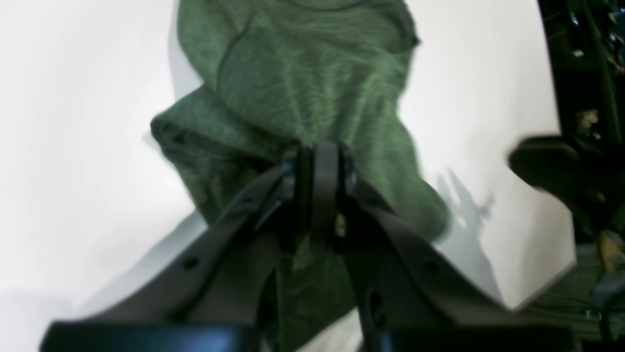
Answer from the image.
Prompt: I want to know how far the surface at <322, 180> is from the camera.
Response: The distance between the camera and the surface at <322, 180> comes out to 9.5 centimetres.

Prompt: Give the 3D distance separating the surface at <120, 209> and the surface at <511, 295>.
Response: The segment joining the surface at <120, 209> and the surface at <511, 295> has a length of 43.8 centimetres.

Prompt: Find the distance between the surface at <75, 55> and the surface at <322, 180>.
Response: The vector from the surface at <75, 55> to the surface at <322, 180> has a length of 14.3 centimetres.

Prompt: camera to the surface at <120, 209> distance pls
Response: From where the picture was taken, the surface at <120, 209> is about 13.4 centimetres away.

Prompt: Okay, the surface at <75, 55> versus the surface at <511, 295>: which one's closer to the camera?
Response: Looking at the surface at <75, 55> and the surface at <511, 295>, what sits nearer the lens is the surface at <75, 55>.

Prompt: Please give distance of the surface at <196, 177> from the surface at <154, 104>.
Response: The surface at <154, 104> lies at a distance from the surface at <196, 177> of about 4.8 centimetres.

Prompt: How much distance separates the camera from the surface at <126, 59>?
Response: The distance between the lens and the surface at <126, 59> is 14.4 centimetres.

